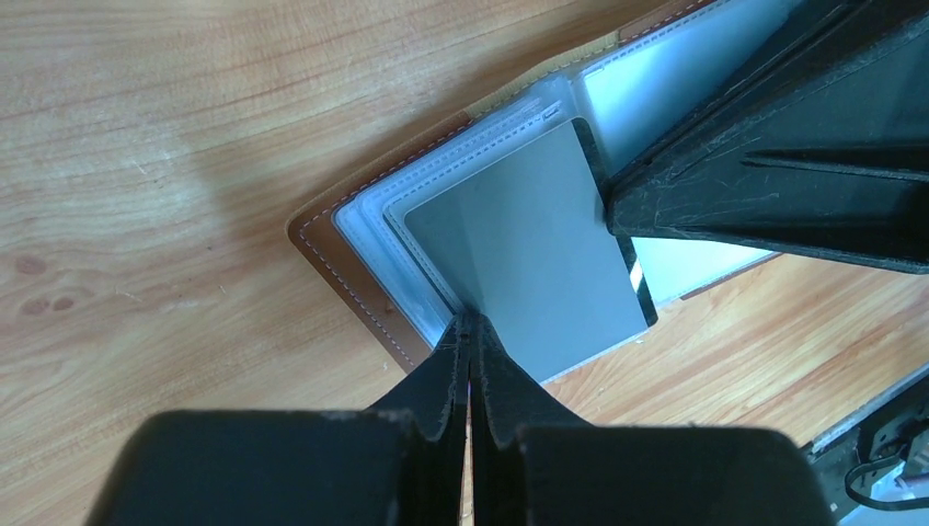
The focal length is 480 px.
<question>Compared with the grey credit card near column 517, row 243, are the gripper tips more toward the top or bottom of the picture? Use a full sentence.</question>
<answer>The gripper tips are closer to the bottom edge than the grey credit card near column 517, row 243.</answer>
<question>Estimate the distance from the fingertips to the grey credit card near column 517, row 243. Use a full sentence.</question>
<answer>From the end effector fingertips to the grey credit card near column 517, row 243 it is 1.2 inches.</answer>
